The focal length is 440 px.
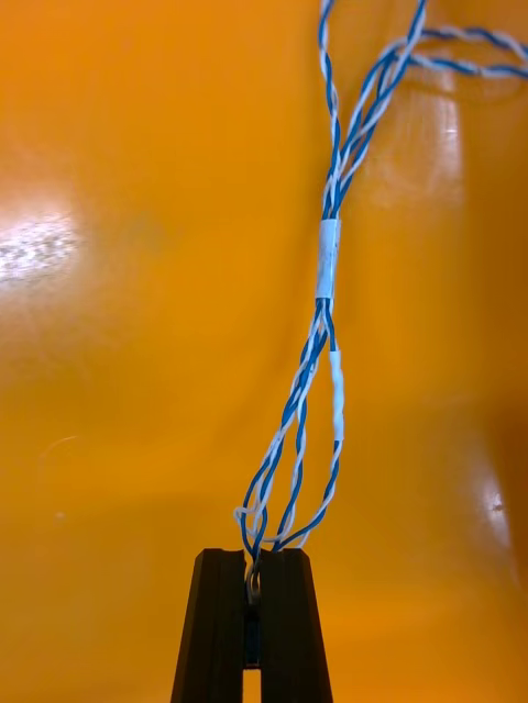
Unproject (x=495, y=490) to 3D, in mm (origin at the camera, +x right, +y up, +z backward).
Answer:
(77, -45, -138)

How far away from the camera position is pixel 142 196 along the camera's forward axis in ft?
0.386

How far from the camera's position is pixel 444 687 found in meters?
0.161

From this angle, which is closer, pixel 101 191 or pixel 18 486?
pixel 101 191

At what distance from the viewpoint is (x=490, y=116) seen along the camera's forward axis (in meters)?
0.110

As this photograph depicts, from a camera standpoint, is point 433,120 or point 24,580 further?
point 24,580

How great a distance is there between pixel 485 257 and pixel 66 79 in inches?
4.75

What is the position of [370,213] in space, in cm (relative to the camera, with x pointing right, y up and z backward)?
(3.1, 3.7, -11.7)

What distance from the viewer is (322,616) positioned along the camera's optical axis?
15.3 centimetres

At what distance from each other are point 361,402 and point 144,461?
71 mm

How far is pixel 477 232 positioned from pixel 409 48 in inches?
1.94

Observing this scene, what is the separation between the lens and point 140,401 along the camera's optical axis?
0.133m

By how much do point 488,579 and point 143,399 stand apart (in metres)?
0.132

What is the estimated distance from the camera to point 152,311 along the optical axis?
126mm

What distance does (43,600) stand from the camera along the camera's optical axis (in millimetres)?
155

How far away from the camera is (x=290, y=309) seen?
12.4cm

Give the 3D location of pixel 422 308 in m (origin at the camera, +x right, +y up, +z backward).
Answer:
(0.048, 0.012, -0.123)

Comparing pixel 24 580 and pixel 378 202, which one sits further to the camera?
pixel 24 580

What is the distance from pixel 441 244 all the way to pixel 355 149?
0.113ft

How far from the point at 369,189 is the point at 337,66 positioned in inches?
1.22

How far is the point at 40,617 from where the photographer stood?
6.20 inches
